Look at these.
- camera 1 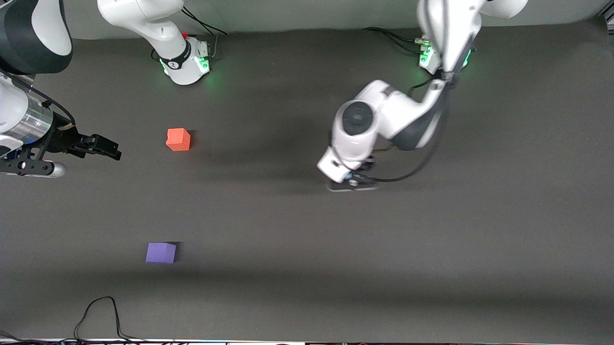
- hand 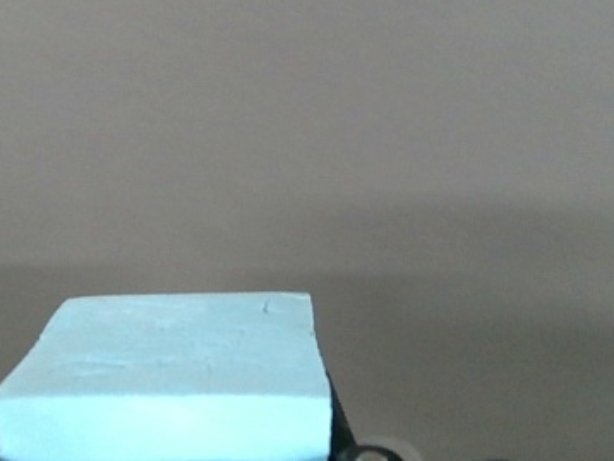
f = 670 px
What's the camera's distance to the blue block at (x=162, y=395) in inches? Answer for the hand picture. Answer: about 4.3 inches
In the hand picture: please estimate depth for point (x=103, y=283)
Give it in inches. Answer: about 11.7 inches
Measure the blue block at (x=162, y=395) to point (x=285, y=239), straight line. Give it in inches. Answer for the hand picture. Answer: about 7.6 inches
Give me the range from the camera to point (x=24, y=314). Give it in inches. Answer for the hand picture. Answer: about 11.7 inches
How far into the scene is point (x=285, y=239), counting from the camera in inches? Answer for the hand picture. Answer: about 11.8 inches
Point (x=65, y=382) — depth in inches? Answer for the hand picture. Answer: about 4.4 inches
